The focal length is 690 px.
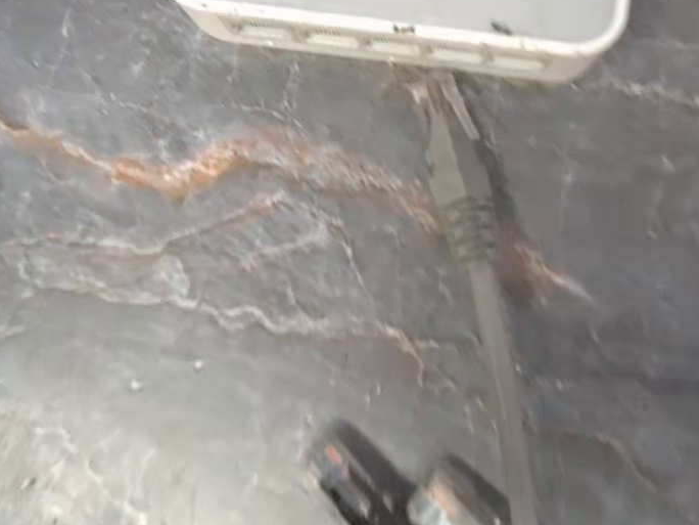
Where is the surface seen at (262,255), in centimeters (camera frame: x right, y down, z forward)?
(-2.0, -0.2, 17.5)

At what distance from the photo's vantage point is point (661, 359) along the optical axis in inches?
6.44

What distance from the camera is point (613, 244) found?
16.5cm

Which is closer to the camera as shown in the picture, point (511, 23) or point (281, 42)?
point (511, 23)

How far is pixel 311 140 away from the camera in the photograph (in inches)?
6.83

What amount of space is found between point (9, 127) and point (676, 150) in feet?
0.54

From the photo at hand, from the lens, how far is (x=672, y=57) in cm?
16.4

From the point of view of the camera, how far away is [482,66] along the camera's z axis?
0.16 metres

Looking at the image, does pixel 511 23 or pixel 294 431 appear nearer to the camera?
pixel 511 23

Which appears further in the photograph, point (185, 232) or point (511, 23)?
point (185, 232)

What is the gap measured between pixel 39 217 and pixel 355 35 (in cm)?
8.9

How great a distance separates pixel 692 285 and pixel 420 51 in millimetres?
86

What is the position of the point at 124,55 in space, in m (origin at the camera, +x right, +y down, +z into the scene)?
(-0.054, -0.048, 0.179)

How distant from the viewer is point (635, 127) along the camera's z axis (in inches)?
6.49

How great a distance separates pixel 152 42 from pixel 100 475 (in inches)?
3.96

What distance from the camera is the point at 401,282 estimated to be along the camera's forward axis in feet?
0.56

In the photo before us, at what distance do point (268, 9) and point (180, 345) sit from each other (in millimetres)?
78

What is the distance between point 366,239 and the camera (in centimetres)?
17.2

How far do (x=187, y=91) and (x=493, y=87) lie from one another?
0.08 metres

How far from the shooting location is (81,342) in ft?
0.59

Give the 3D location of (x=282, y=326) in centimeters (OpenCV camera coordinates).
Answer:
(-1.5, 1.5, 17.4)
